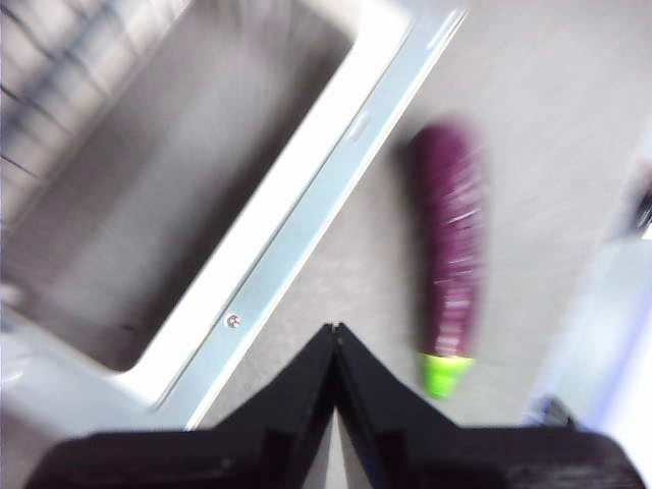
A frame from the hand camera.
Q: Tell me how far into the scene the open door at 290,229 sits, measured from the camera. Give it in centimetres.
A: 24.2cm.
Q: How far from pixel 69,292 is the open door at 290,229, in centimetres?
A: 12.9cm.
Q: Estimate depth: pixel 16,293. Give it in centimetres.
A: 25.1cm.
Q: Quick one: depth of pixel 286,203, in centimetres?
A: 24.3cm.
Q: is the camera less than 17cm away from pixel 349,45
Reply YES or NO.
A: NO.
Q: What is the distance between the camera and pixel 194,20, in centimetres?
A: 28.1cm.
